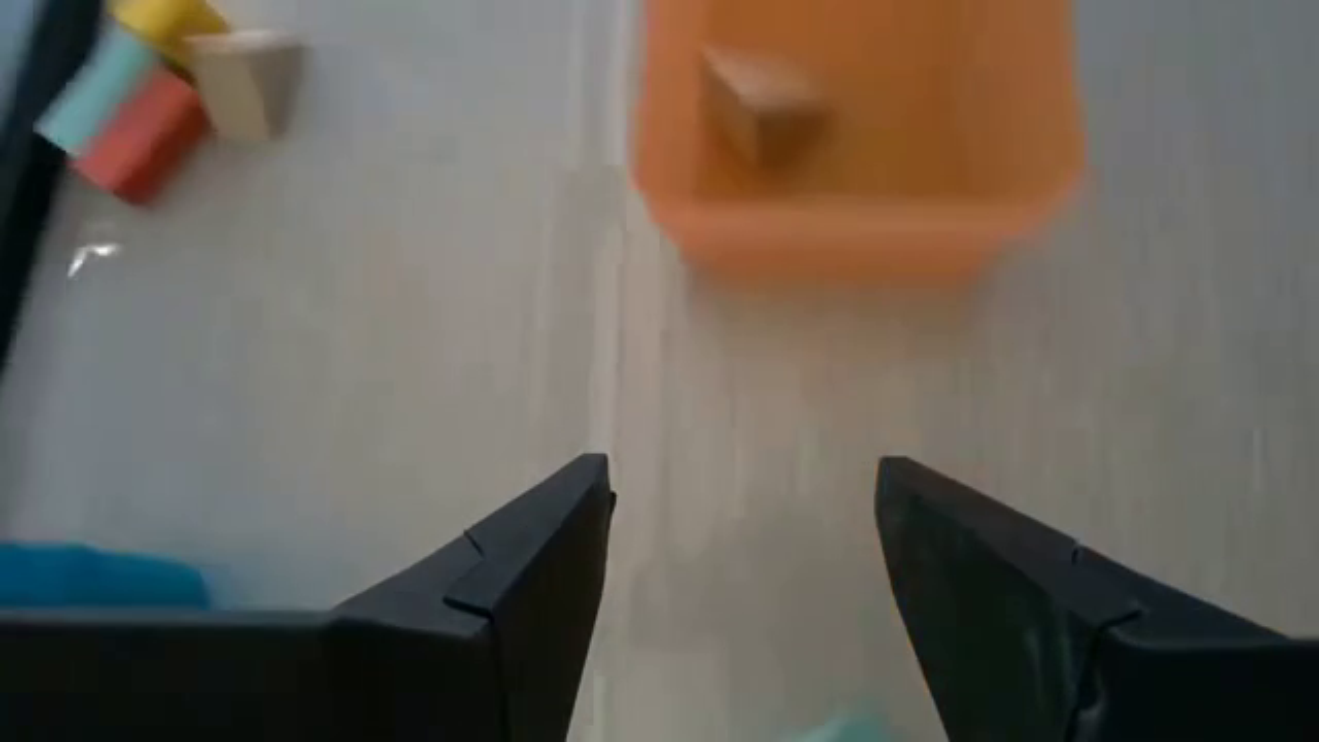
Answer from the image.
The picture puts the tan block located at (244, 60) at a depth of 28.6 cm.
The segment joining the light blue block located at (120, 62) and the tan block located at (244, 60) has a length of 7.6 cm.
Between the orange tray and the light blue block located at (120, 62), the lens is nearest to the orange tray.
A string stretched from the orange tray located at (940, 167) to the red block located at (130, 161) would measure 34.7 cm.
